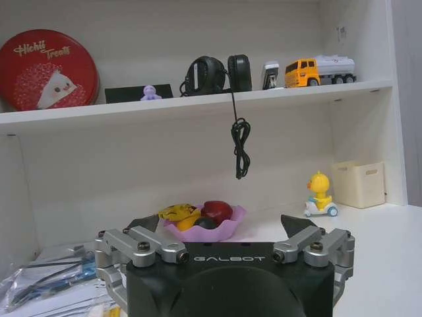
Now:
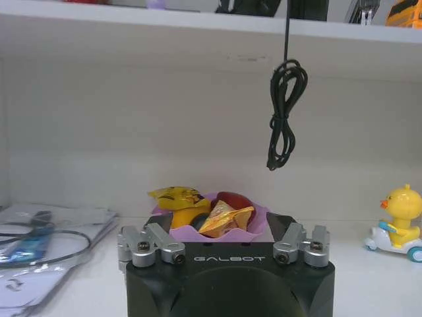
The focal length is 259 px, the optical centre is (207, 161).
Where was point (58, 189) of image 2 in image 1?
[78, 229]
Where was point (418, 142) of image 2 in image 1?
[323, 142]
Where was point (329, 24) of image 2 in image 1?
[255, 91]
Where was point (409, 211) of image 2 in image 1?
[323, 187]
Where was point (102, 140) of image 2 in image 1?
[108, 183]
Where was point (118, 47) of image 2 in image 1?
[123, 118]
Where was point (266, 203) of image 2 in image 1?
[236, 204]
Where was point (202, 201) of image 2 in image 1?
[195, 211]
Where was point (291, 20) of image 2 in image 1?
[234, 94]
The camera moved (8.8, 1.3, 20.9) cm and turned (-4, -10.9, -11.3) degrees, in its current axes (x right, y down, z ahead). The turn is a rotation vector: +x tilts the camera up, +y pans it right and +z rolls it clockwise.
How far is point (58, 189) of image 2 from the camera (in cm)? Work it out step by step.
Match in image 1: (78, 229)
Lens distortion: small
Without the rotation = (78, 229) rotated by (4, 10.9, 11.3) degrees = (128, 186)
Disparity in x = 128 − 58 = 70 px
Pixels from centre = 128 − 207 = -79 px
Depth = (focal length × move right − pixels from centre × move ahead) ÷ disparity = (259 × 8.8 − (-79) × 20.9) ÷ 70 = (2279.2 − (-1651.1)) ÷ 70 = 3930.3 ÷ 70 = 56.1 cm
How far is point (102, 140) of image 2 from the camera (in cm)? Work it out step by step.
Match in image 1: (108, 183)
Lens distortion: small
Without the rotation = (108, 183) rotated by (4, 10.9, 11.3) degrees = (161, 150)
Disparity in x = 161 − 102 = 59 px
Pixels from centre = 161 − 207 = -46 px
Depth = (focal length × move right − pixels from centre × move ahead) ÷ disparity = (259 × 8.8 − (-46) × 20.9) ÷ 59 = (2279.2 − (-961.4)) ÷ 59 = 3240.6 ÷ 59 = 54.9 cm
